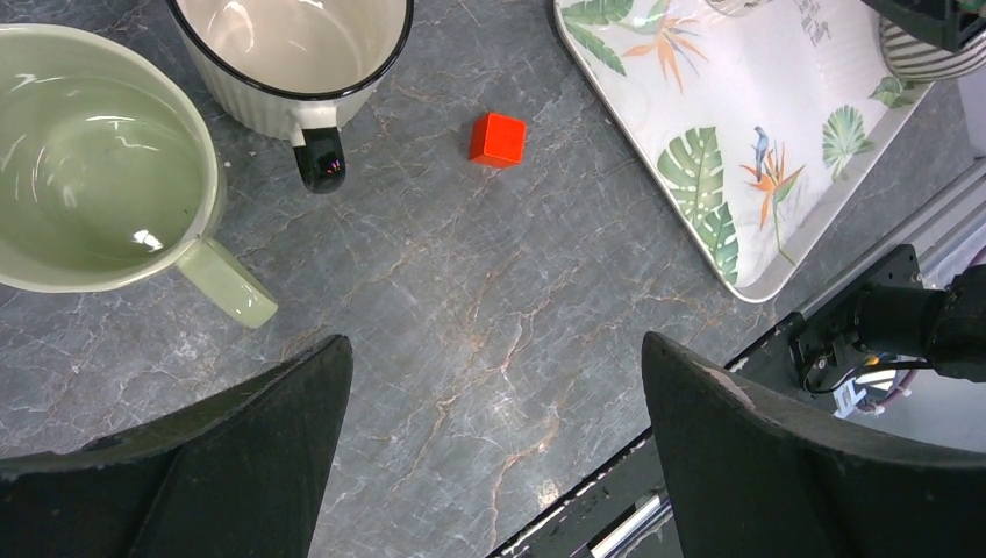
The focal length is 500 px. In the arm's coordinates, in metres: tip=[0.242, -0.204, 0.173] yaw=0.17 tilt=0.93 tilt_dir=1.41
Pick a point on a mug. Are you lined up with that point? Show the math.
Mug: at (111, 173)
Going straight down, the gripper lands at: (384, 307)
Gap right in the image: about -0.130 m
Gap up in the image: about 0.069 m
Image right, in the arm's axes = (cos(yaw), sin(yaw)) = (cos(0.17), sin(0.17)) = (0.986, 0.169)
Image up, in the arm's axes = (-sin(yaw), cos(yaw)) = (-0.169, 0.986)
Move = gap right * image right + gap up * image up = -0.130 * (0.986, 0.169) + 0.069 * (-0.169, 0.986) = (-0.140, 0.046) m
Target = tip + move = (0.242, -0.204) + (-0.140, 0.046) = (0.102, -0.158) m
Distance to move = sqrt((-0.140)^2 + 0.046^2) = 0.147 m
Lined up (within 0.02 m)? 0.147 >= 0.02, so no
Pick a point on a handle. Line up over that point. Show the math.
Handle: at (211, 266)
Going straight down, the gripper lands at: (384, 307)
Gap right in the image: about -0.082 m
Gap up in the image: about 0.023 m
Image right, in the arm's axes = (cos(yaw), sin(yaw)) = (cos(0.17), sin(0.17)) = (0.986, 0.169)
Image up, in the arm's axes = (-sin(yaw), cos(yaw)) = (-0.169, 0.986)
Move = gap right * image right + gap up * image up = -0.082 * (0.986, 0.169) + 0.023 * (-0.169, 0.986) = (-0.085, 0.009) m
Target = tip + move = (0.242, -0.204) + (-0.085, 0.009) = (0.157, -0.195) m
Distance to move = sqrt((-0.085)^2 + 0.009^2) = 0.085 m
Already lined up (within 0.02 m)? 0.085 >= 0.02, so no
